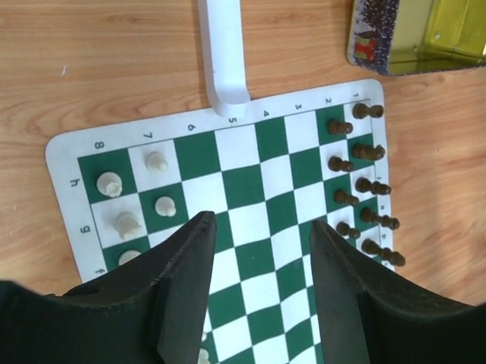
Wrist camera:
What left-right shift would put the TCP in line with the green-and-white board @ (253,182)?
Approximately 0.011 m left.
Give the along-axis distance from the fingertip plane to the green-and-white board @ (253,182).
Around 0.144 m forward.
